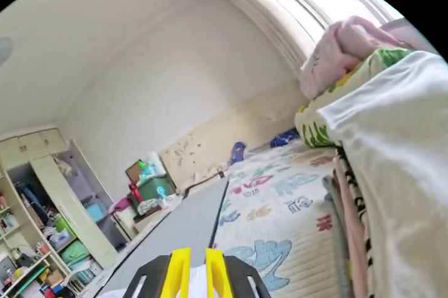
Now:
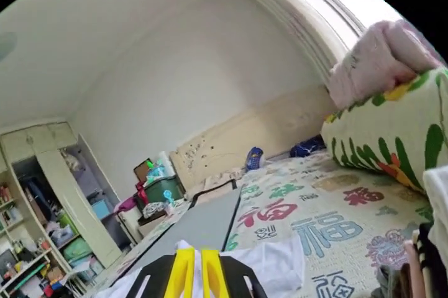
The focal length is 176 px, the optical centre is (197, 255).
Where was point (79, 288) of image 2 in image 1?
[79, 289]
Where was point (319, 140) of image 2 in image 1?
[294, 130]
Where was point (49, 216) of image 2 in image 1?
[46, 221]
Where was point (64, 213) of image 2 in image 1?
[61, 217]
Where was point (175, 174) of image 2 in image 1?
[166, 172]
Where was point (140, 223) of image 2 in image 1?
[136, 221]
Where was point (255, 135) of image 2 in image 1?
[238, 130]
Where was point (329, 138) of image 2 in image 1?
[300, 125]
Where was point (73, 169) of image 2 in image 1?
[66, 174]
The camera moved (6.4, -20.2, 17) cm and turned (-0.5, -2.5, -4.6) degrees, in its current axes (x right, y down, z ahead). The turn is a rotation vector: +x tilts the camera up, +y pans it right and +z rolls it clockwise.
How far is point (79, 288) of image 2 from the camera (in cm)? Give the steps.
In image 1: (79, 289)
Lens distortion: too large to triangulate
Depth by eye ≈ 315.7 cm
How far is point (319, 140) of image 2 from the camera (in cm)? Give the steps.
In image 1: (294, 130)
Lens distortion: too large to triangulate
Depth by eye ≈ 175.8 cm
